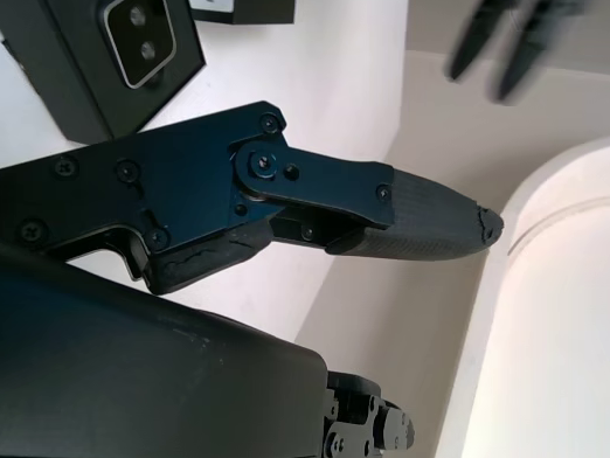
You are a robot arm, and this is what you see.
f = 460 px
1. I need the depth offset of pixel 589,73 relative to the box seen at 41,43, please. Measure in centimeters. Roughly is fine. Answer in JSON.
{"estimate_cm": 135}
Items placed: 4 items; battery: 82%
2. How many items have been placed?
4 items
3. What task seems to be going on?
A robot hand seems to be working near a white container, perhaps to pick up or place something, but the exact task isn't clear.
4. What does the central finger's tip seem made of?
Black rubber or soft plastic
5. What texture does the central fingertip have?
It has a fine, ridged grip texture with a worn, cracked end.
